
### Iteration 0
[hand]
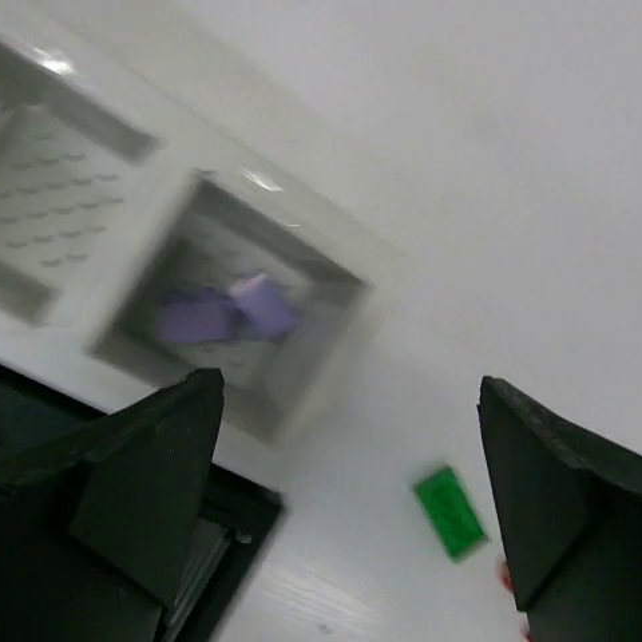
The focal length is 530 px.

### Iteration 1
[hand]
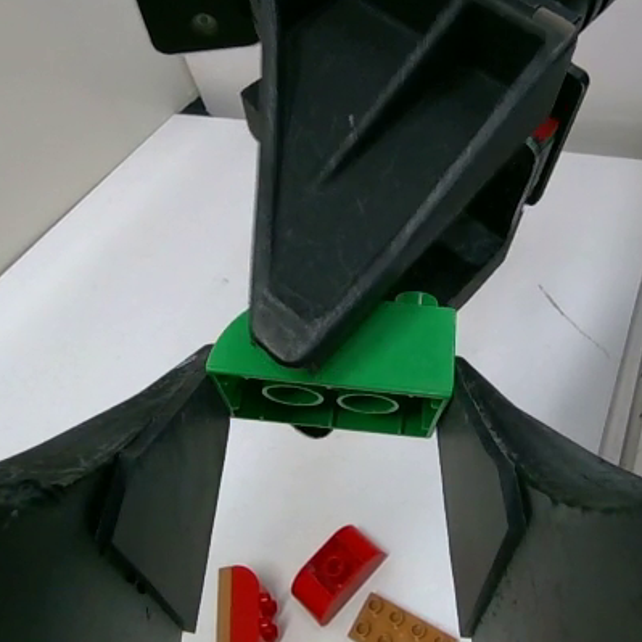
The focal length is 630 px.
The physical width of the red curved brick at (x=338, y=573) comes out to 0.037 meters.
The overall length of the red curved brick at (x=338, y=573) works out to 0.060 meters.
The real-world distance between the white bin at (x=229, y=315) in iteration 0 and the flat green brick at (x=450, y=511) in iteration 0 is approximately 0.210 meters.
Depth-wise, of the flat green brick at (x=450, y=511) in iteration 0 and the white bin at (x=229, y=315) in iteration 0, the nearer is the white bin.
